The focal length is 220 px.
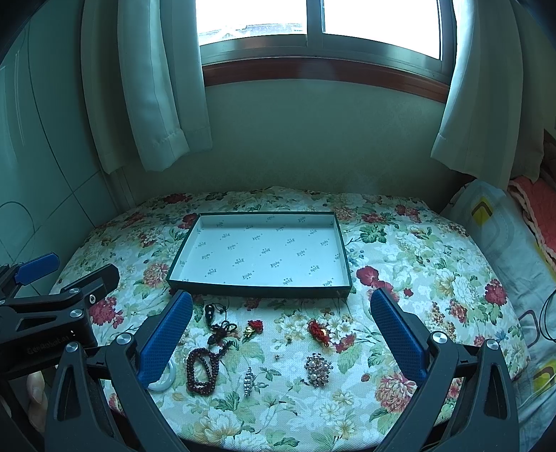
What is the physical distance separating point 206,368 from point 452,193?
3.269 ft

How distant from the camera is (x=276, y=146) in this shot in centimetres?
66.3

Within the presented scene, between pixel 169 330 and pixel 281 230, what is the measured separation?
42.5 cm

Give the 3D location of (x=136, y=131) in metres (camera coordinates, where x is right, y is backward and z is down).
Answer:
(-0.359, -0.434, -0.241)

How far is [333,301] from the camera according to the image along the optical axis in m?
0.35

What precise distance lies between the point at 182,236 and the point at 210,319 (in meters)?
0.25

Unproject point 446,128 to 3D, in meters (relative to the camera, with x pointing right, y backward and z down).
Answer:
(0.452, -0.415, -0.267)

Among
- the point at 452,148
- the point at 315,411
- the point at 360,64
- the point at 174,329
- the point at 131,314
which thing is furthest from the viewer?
the point at 360,64

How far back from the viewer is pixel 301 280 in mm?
391

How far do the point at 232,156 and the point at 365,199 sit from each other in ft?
1.46

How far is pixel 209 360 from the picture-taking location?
27.3cm

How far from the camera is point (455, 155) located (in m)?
0.44

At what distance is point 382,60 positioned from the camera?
51.9cm

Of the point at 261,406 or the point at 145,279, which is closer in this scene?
the point at 261,406

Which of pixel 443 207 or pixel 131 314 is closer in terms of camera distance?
pixel 131 314

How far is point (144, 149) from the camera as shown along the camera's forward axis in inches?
18.36

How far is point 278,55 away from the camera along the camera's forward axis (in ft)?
1.82

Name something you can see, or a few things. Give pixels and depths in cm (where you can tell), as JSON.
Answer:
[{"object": "black cable", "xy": [543, 323]}, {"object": "crystal clip", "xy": [247, 381], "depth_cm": 24.8}, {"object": "red knot charm", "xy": [318, 333], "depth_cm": 29.3}, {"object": "black cord pendant", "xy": [209, 314]}, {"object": "empty shallow box", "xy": [341, 257], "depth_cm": 41.4}, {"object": "floral cloth", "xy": [422, 263], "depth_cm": 39.7}]
